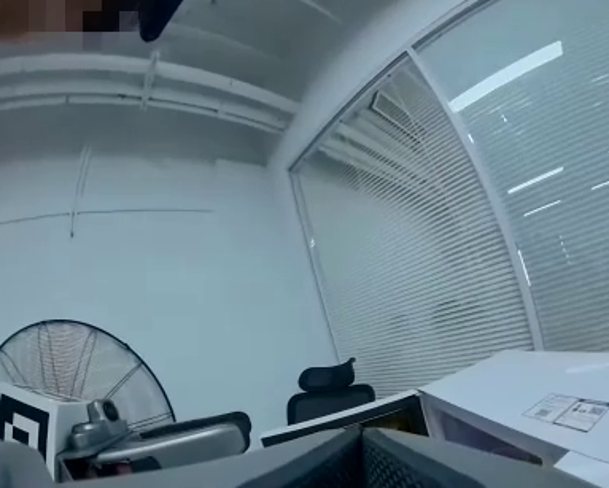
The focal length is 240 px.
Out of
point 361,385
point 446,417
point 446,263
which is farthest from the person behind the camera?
point 361,385

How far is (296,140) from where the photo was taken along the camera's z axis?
1.886 metres

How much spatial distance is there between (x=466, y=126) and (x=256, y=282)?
1504mm

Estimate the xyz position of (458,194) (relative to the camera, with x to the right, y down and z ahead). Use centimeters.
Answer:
(62.4, -23.7, 88.9)

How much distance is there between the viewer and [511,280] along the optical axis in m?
0.675

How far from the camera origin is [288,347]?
153.3 centimetres

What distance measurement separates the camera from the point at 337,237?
1502 millimetres

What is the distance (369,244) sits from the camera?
4.212 ft

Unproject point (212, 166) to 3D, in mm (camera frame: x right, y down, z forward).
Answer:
(-743, -636, 1982)

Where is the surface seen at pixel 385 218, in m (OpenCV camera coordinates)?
(0.409, -0.142, 1.206)

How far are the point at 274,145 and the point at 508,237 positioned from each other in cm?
195.4

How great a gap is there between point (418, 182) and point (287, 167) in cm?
116.1

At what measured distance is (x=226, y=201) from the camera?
1.890 m

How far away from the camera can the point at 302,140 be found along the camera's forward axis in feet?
5.942

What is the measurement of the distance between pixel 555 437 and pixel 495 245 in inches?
31.77

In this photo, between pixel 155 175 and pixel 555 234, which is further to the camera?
pixel 155 175

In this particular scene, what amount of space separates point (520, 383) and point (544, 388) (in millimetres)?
55

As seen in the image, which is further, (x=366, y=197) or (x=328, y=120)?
(x=328, y=120)

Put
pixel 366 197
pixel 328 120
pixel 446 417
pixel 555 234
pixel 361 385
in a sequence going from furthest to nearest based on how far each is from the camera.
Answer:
pixel 328 120 → pixel 366 197 → pixel 361 385 → pixel 555 234 → pixel 446 417

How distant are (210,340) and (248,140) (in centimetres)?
181.2

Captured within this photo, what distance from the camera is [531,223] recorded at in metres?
0.635

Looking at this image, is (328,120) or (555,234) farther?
(328,120)

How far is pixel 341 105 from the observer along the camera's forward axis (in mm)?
1482
